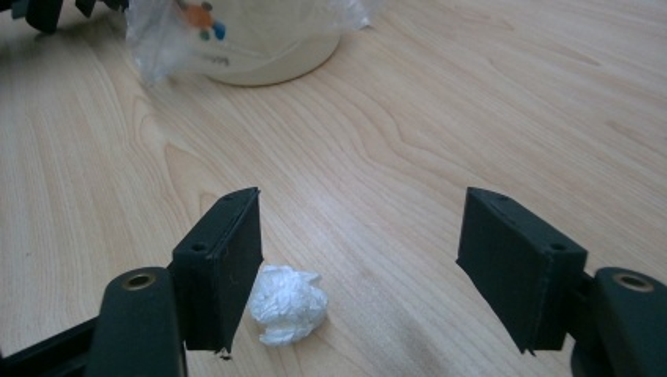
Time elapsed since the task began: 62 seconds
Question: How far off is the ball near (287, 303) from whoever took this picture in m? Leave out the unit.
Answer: 0.141

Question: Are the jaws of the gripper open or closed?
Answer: Open

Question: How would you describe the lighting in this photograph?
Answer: The lighting is soft and fairly even, with a pale sheen on the wooden surface.

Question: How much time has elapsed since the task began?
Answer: A total of 62 seconds has elapsed since the task began.

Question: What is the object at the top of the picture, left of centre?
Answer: A cream container with a plastic bag

